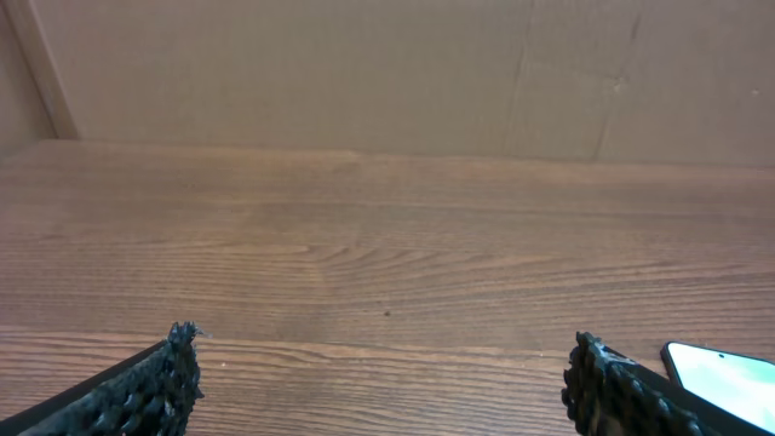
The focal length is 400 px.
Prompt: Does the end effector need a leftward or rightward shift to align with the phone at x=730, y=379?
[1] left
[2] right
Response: 2

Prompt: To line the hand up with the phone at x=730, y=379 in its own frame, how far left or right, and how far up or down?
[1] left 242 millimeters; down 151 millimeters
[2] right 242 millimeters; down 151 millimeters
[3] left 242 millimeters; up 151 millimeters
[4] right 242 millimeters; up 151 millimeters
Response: 2

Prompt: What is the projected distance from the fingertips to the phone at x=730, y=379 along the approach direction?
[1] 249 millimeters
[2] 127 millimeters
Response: 2

